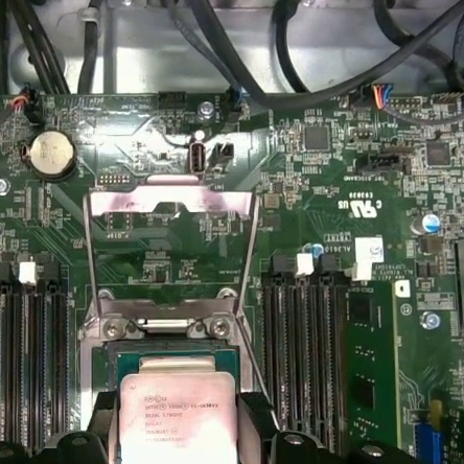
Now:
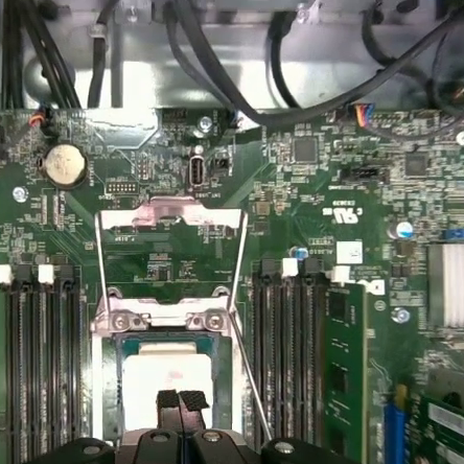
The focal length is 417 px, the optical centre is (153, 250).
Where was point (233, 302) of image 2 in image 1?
[241, 305]
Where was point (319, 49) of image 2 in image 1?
[327, 35]
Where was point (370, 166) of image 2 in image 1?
[389, 154]
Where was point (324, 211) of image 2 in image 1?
[340, 204]
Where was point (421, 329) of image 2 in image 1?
[454, 336]
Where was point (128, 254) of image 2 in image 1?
[121, 253]
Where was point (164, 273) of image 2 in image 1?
[162, 273]
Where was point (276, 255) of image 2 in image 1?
[288, 252]
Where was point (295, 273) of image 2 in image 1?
[310, 271]
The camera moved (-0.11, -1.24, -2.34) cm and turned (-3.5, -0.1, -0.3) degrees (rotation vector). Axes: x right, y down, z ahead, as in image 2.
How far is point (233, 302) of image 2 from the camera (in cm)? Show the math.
In image 1: (241, 305)
Lens distortion: small
Without the rotation = (241, 305) rotated by (3.5, 0.1, 0.3) degrees = (241, 280)
Shift in y = 280 - 302 = -22 px
Pixels from centre = 280 - 250 = 30 px
Depth = (focal length × move down - pixels from centre × move ahead) / shift = (417 × (-1.24) - 30 × (-2.34)) / (-22) = (-517.08 - (-70.2)) / (-22) = -446.88 / (-22) = 20.3 cm
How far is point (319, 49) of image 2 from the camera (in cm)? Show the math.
In image 1: (327, 35)
Lens distortion: small
Without the rotation = (327, 35) rotated by (3.5, 0.1, 0.3) degrees = (335, 2)
Shift in y = 2 - 49 = -47 px
Pixels from centre = 2 - 250 = -248 px
Depth = (focal length × move down - pixels from centre × move ahead) / shift = (417 × (-1.24) - (-248) × (-2.34)) / (-47) = (-517.08 - 580.32) / (-47) = -1097.4 / (-47) = 23.3 cm
